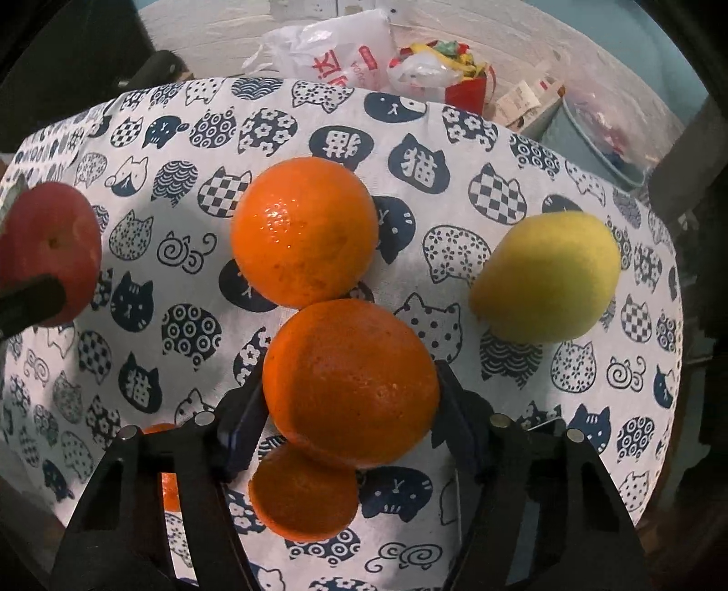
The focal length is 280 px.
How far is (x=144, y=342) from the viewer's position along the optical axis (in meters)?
0.14

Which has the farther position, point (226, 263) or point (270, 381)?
point (226, 263)

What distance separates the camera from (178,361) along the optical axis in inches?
5.32

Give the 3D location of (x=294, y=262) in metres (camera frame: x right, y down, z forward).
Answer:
(-0.020, -0.011, 0.098)

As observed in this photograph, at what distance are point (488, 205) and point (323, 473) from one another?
0.16m

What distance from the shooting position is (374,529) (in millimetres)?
111

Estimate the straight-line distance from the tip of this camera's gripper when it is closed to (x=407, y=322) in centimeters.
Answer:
3.8

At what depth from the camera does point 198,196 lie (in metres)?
0.15

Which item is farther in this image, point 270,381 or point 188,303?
point 188,303

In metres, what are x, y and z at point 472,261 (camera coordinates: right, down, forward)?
(0.067, -0.019, 0.146)

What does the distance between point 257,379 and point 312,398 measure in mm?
29

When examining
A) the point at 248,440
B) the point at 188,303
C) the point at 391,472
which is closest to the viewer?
the point at 248,440

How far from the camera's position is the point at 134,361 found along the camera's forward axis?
132 millimetres

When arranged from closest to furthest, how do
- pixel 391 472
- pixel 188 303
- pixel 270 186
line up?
pixel 270 186, pixel 391 472, pixel 188 303

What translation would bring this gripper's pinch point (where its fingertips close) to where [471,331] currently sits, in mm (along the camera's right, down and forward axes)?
(63, -17, 11)

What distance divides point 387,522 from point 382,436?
8.6 centimetres

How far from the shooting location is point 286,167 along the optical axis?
101 mm

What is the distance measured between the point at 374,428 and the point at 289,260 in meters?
0.06

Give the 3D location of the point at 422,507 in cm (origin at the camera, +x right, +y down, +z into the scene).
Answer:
(3.8, 11.4, 11.5)

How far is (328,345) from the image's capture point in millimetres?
86

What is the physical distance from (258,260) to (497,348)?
0.13 m

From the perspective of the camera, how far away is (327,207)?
9.6 cm

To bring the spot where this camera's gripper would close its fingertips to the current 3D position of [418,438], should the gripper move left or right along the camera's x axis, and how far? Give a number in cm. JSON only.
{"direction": "right", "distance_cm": 2.1}

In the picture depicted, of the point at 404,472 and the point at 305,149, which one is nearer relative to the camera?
the point at 404,472

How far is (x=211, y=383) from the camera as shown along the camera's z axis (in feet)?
0.44

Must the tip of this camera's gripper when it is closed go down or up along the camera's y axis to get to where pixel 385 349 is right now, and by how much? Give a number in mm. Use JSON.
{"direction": "up", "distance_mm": 19}

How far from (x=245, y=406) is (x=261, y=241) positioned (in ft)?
0.19
